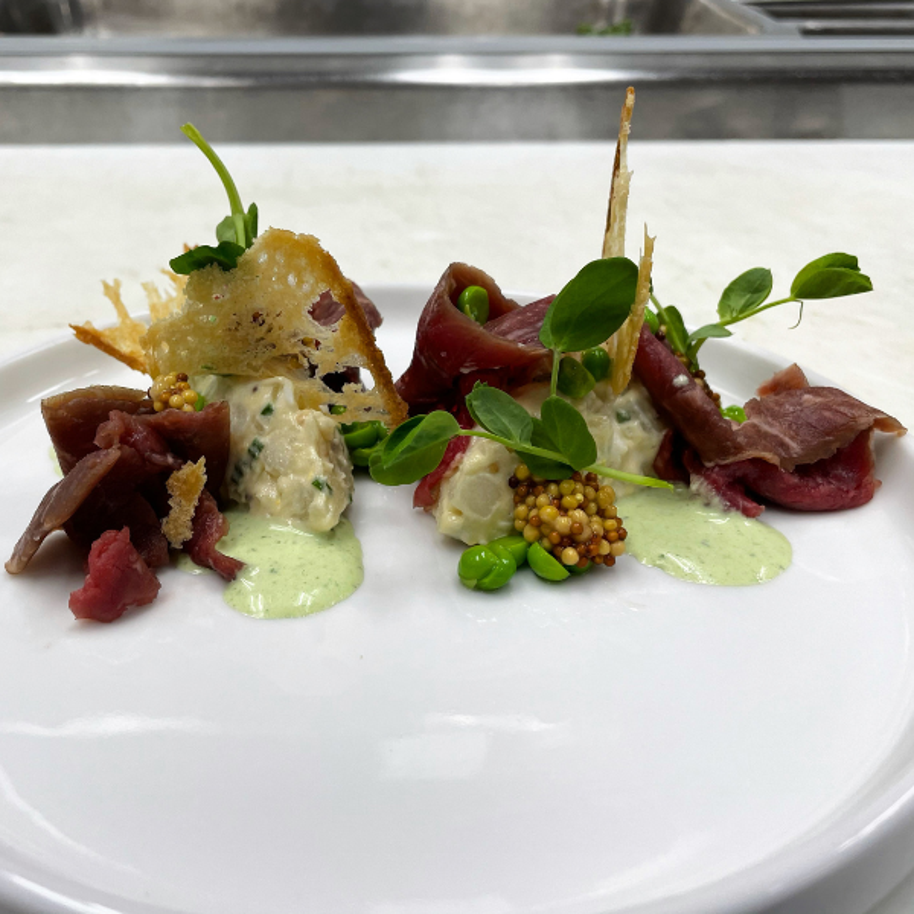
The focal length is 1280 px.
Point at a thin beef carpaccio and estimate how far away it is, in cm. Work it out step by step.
Pixel: (768, 441)
Edge pixels: (640, 380), (875, 468)
Apparent span = sqrt((875 - 640)**2 + (468 - 380)**2) = 251 px
Real span ~ 4.4 cm
Distance from the camera = focal length * real span / apparent span = 1280 * 4.4 / 251 = 22.4 cm
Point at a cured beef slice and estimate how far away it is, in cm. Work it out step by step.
Pixel: (471, 343)
Edge pixels: (396, 383), (547, 303)
Apparent span = sqrt((547 - 396)**2 + (383 - 303)**2) = 171 px
Real span ~ 2.9 cm
Distance from the camera = focal length * real span / apparent span = 1280 * 2.9 / 171 = 21.7 cm
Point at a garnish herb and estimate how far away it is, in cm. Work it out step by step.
Pixel: (506, 428)
Edge pixels: (384, 441), (671, 486)
Apparent span = sqrt((671 - 384)**2 + (486 - 441)**2) = 291 px
Real span ~ 4.6 cm
Distance from the camera = focal length * real span / apparent span = 1280 * 4.6 / 291 = 20.2 cm
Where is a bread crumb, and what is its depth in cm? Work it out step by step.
Pixel: (183, 501)
Edge pixels: (172, 547), (201, 457)
Apparent span = sqrt((201 - 172)**2 + (547 - 457)**2) = 95 px
Real span ~ 1.5 cm
Distance from the camera = focal length * real span / apparent span = 1280 * 1.5 / 95 = 20.2 cm
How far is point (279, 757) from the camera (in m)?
0.18
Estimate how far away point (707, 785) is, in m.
0.18
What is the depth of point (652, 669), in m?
0.20
